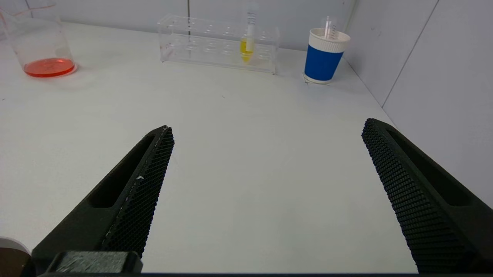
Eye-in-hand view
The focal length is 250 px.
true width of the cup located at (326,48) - 63 millimetres
